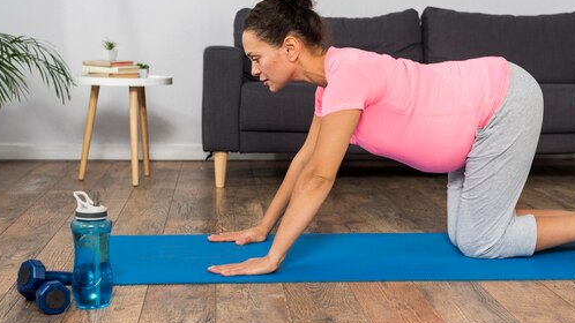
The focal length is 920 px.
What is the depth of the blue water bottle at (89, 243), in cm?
200.6
